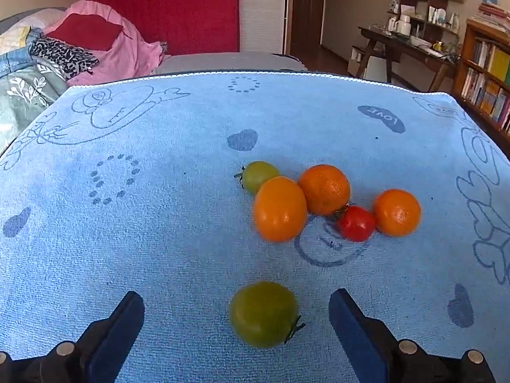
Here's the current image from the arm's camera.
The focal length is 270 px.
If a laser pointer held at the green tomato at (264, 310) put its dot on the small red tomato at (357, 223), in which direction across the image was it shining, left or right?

right

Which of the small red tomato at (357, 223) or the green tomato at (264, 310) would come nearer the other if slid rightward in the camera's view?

the green tomato

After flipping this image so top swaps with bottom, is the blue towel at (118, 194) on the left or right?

left

